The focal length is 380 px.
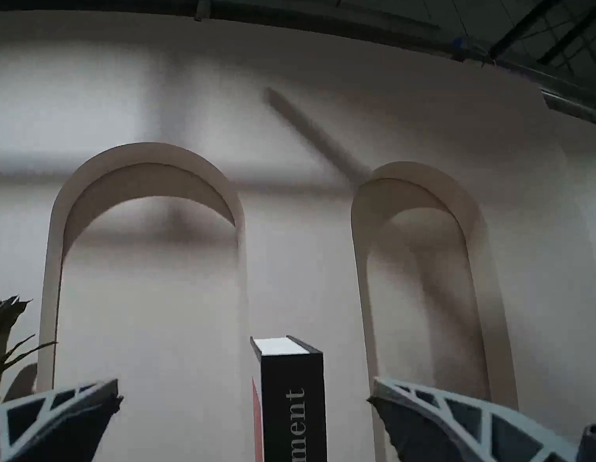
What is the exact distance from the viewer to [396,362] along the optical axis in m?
1.83

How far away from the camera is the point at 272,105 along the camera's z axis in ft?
6.28

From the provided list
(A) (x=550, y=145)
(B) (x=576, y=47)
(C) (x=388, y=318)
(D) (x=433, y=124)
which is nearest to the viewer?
(C) (x=388, y=318)

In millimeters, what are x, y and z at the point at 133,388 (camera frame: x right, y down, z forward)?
(-667, 640, 1432)

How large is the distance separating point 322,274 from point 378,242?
0.51 metres

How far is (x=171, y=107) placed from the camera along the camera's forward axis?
68.65 inches

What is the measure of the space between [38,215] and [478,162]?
7.274ft

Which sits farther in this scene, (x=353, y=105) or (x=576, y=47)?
(x=576, y=47)

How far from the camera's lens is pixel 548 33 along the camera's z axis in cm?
370.4

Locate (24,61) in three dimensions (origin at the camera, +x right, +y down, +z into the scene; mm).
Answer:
(-1271, -838, 1614)

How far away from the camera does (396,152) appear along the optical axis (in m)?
2.04

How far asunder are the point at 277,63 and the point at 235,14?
1.259 feet

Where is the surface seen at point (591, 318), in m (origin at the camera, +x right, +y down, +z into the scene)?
(1.705, 0.469, 2.078)

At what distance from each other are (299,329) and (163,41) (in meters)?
1.55

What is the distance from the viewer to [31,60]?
1626 millimetres

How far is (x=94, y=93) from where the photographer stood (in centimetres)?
165.7

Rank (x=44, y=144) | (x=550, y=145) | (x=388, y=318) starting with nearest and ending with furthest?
(x=44, y=144) → (x=388, y=318) → (x=550, y=145)

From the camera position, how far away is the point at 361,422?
147.3 centimetres

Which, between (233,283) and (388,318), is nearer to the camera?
(233,283)

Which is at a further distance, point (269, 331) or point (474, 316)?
point (474, 316)

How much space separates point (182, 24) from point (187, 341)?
5.282 feet

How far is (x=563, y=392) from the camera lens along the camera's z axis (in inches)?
72.26

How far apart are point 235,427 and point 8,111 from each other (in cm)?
170.9
